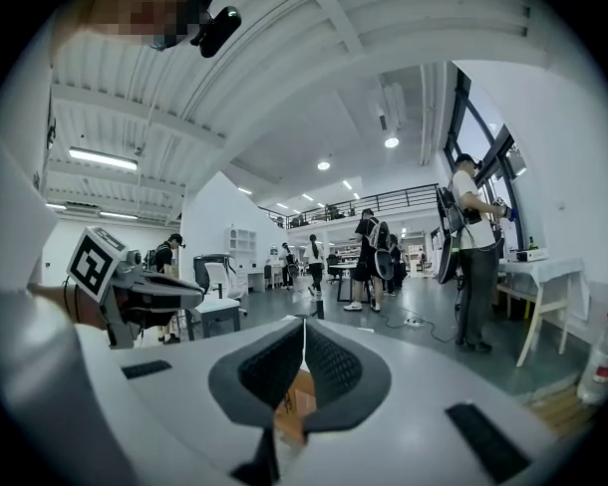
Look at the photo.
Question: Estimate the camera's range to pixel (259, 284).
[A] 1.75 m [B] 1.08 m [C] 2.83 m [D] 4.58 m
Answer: [D] 4.58 m

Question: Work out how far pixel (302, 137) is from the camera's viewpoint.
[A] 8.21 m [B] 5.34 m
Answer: [B] 5.34 m

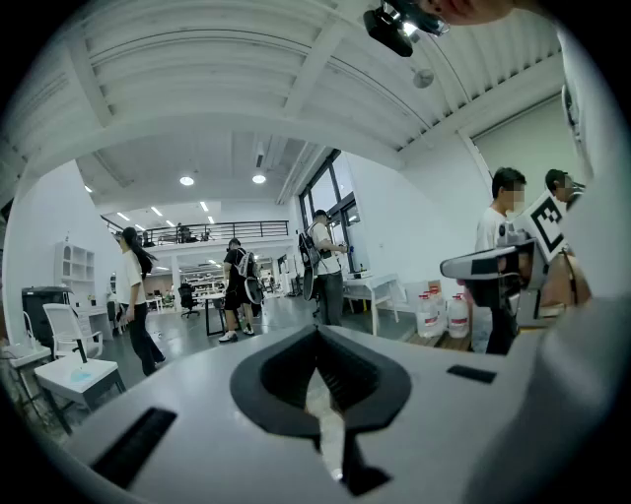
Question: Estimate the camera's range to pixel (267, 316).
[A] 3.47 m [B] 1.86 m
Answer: [A] 3.47 m

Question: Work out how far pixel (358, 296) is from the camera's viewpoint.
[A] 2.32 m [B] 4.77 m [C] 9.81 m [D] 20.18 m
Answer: [A] 2.32 m

